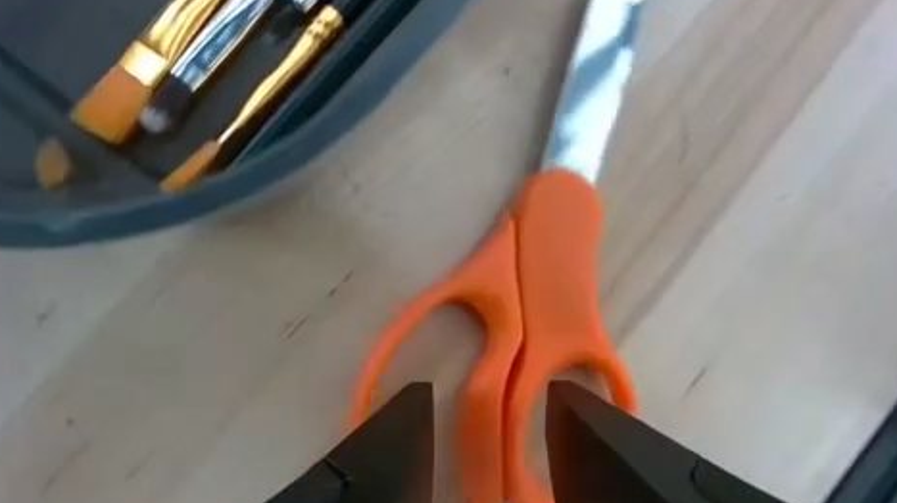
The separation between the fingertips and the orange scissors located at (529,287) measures 0.9 in.
